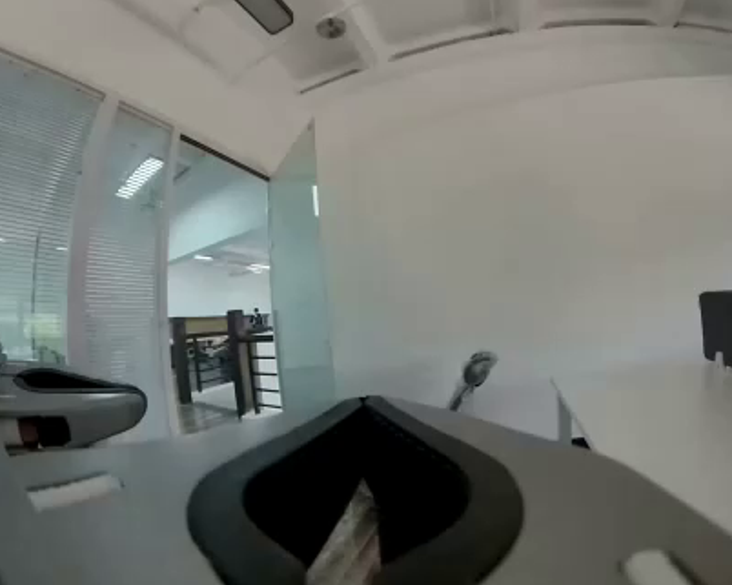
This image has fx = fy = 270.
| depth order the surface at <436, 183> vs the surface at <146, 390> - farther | the surface at <436, 183> |
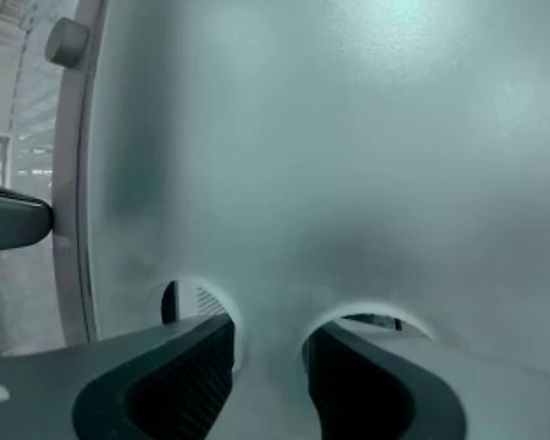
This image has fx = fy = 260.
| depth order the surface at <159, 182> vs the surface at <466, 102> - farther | the surface at <159, 182> |
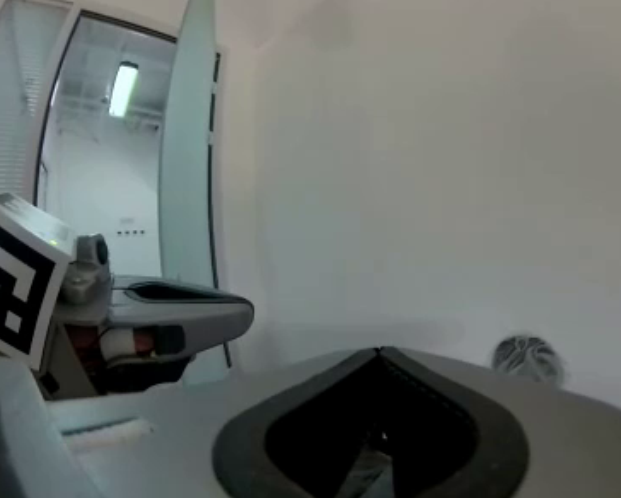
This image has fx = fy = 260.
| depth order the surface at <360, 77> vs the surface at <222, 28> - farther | the surface at <222, 28> |
